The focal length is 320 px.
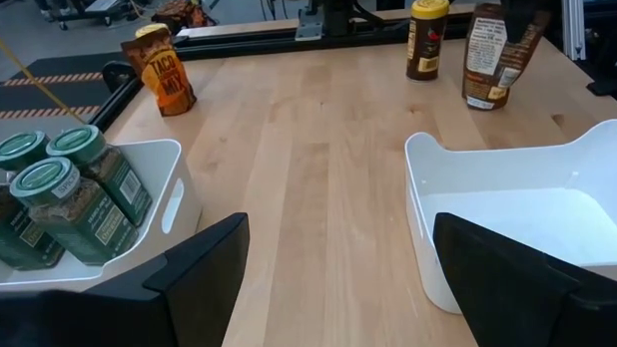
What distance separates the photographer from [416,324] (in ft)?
0.81

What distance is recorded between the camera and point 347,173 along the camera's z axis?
374mm

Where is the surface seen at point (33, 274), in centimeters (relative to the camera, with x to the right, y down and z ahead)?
(-27.0, 9.9, 31.5)

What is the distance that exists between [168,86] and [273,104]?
0.16 meters

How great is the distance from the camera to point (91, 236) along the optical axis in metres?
0.28

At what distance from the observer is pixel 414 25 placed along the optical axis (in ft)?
1.47

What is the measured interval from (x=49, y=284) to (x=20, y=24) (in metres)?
5.61

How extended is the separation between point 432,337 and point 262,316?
0.13m

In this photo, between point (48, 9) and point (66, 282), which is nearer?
point (66, 282)

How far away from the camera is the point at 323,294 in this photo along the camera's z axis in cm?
27.3

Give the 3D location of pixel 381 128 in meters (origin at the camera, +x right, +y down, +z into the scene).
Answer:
(0.097, -0.060, 0.427)

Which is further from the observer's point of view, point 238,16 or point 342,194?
point 238,16

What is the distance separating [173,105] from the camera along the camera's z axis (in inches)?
19.62

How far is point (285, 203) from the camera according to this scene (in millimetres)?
351

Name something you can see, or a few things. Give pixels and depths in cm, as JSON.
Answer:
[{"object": "brown-orange pouch", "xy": [493, 58], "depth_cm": 38.3}, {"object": "dark label", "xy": [426, 38], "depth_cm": 44.7}]

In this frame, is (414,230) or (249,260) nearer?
(414,230)

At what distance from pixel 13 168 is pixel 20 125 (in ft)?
9.22

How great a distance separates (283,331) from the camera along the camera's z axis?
25.6 cm
